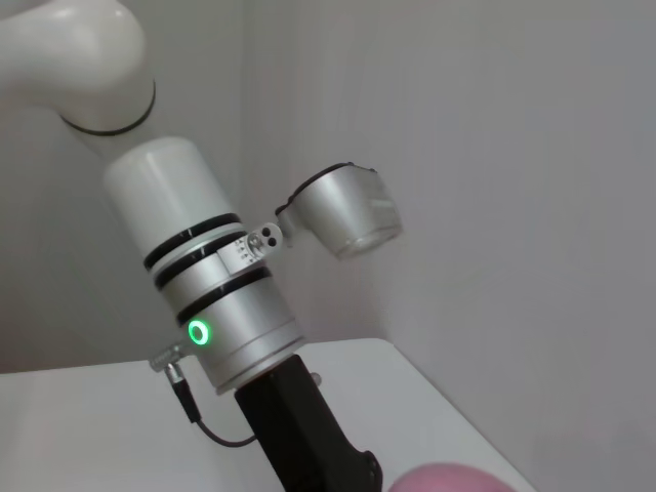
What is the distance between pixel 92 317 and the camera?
127.4cm

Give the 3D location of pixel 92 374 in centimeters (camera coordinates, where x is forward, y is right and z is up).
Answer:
(72.7, -28.1, -14.8)

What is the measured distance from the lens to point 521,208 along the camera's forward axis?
0.62 metres

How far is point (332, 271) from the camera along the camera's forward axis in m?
1.02

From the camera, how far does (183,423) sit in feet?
2.12

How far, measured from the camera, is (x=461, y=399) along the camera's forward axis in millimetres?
748

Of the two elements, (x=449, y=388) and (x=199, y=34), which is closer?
(x=449, y=388)

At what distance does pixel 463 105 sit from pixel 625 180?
0.22m

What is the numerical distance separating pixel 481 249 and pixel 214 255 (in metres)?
0.40

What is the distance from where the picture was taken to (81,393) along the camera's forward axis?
688mm

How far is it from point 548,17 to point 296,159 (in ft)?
1.93

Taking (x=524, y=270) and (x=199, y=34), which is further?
(x=199, y=34)

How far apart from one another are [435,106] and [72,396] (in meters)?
0.52

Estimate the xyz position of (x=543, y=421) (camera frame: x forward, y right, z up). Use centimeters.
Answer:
(62.9, 21.0, -17.5)

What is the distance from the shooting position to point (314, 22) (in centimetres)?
97.2

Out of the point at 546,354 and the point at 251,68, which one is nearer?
the point at 546,354

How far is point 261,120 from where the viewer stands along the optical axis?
3.968ft

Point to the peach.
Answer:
(452, 478)
